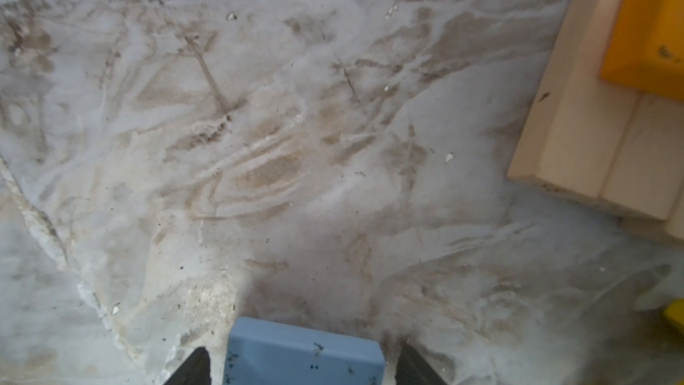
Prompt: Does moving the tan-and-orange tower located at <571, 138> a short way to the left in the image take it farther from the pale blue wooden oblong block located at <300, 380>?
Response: No

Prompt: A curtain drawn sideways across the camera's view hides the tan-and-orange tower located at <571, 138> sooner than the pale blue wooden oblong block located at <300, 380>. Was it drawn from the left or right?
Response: Right

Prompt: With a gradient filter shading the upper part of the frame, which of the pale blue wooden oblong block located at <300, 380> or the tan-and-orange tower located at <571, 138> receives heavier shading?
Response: The tan-and-orange tower

